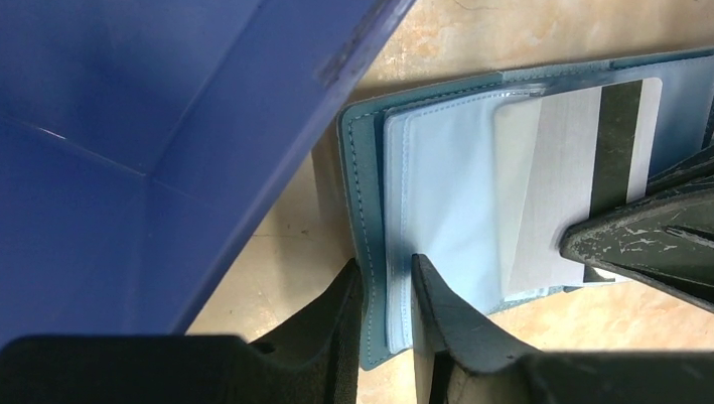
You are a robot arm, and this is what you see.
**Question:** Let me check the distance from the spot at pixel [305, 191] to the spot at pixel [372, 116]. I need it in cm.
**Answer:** 3.1

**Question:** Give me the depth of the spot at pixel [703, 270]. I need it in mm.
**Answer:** 147

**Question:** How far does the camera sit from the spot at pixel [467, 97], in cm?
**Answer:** 12.8

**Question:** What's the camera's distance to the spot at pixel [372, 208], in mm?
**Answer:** 132

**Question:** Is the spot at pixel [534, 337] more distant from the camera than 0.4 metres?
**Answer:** No.

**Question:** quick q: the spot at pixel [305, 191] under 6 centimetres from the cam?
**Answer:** No.

